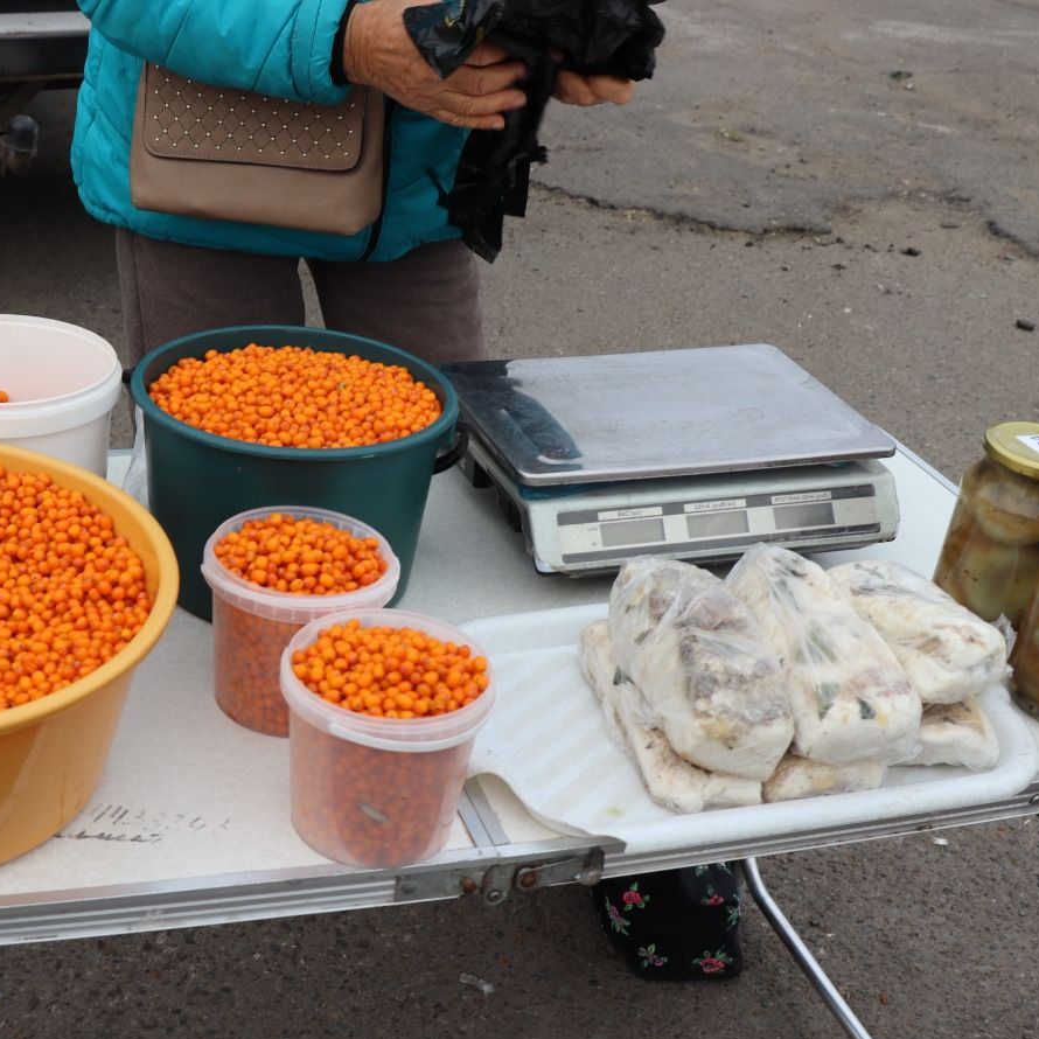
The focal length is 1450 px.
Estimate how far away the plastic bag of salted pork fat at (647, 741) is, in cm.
139.7
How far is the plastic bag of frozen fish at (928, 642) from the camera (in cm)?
143.6
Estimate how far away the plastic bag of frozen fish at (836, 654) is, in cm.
139.4
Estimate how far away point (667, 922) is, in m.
2.389
